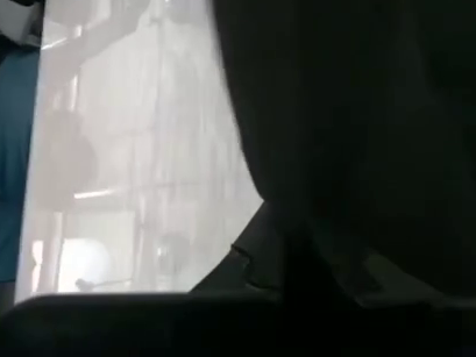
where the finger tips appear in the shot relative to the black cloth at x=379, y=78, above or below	below
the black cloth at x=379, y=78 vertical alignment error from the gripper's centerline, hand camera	3.4 cm up
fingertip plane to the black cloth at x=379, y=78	3.0 cm
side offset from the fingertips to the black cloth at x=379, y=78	3.1 cm right
